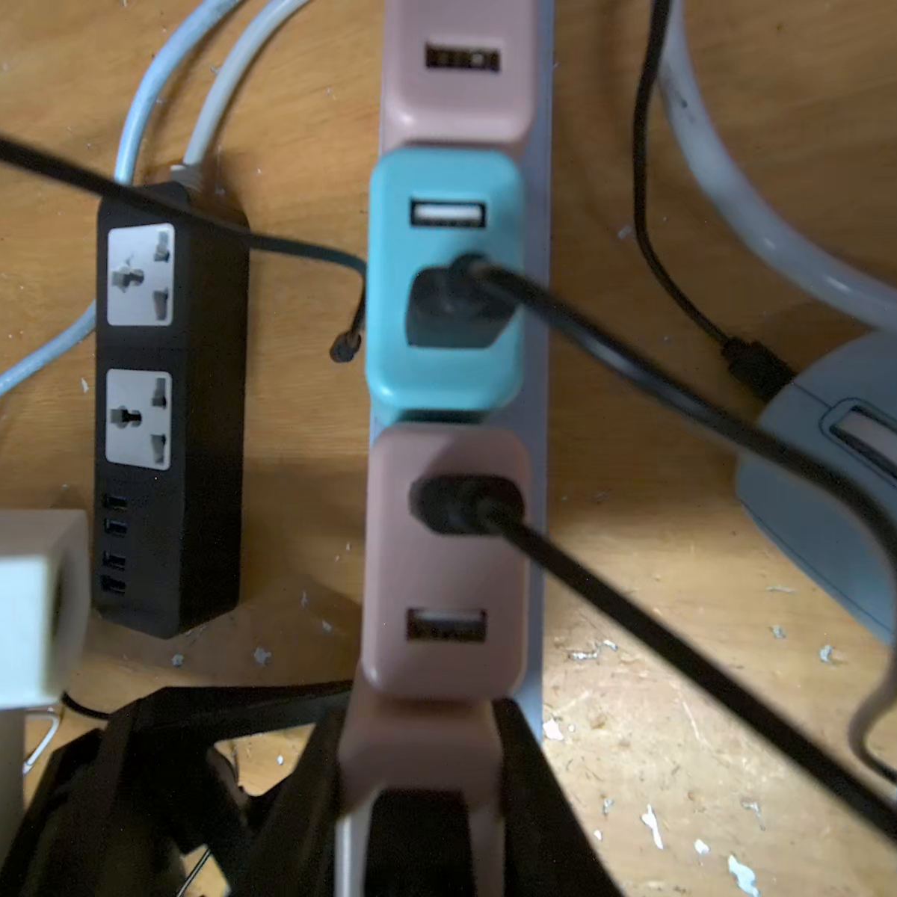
**Question:** Give me the width of the black power strip, please. In cm, please.
**Answer:** Looks like 5.7 cm.

**Question:** What's the z-distance of the end pink adapter from the camera? In cm, please.
**Answer:** Roughly 7.1 cm from the viewpoint.

**Question:** distance from camera to the black power strip? In cm, please.
**Answer:** The black power strip sits about 18.1 cm away.

